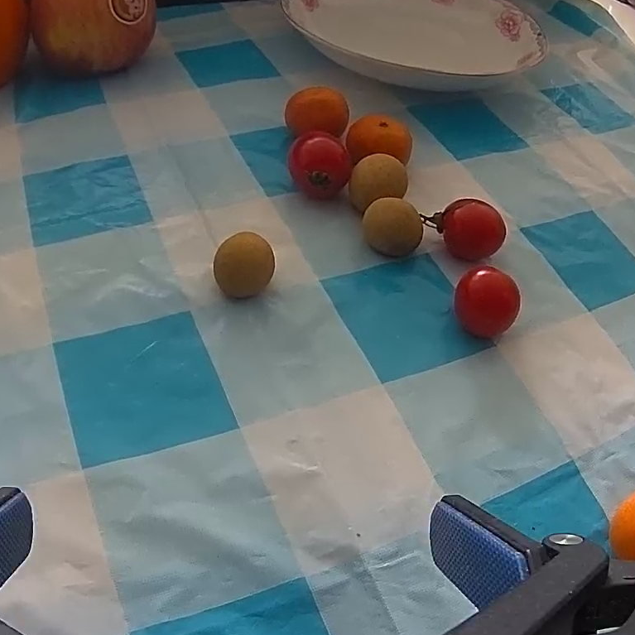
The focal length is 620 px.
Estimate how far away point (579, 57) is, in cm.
38.1
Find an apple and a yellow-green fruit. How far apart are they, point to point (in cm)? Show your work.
Apple: pixel (92, 9), depth ≈ 29.7 cm
Yellow-green fruit: pixel (243, 259), depth ≈ 23.2 cm
Offset across the image ≈ 17.6 cm
Depth offset = 29.7 - 23.2 = 6.5 cm
Distance = √(offset across the image² + depth offset²) = √(17.6² + 6.5²) = 18.8 cm
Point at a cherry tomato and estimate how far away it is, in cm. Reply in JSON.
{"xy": [487, 300], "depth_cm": 22.1}
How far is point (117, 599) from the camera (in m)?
0.169
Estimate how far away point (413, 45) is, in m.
0.368
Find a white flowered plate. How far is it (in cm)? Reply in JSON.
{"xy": [400, 27], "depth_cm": 38.2}
